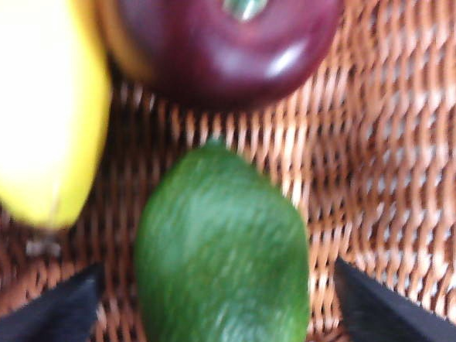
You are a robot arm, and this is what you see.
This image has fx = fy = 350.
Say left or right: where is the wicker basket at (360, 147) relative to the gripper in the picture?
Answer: right
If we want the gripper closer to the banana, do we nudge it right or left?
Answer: left
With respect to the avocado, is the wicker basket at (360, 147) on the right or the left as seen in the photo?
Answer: right
